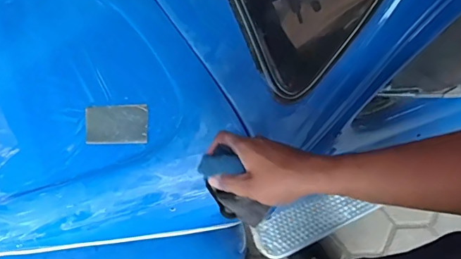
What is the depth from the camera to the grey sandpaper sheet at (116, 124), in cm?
77.1
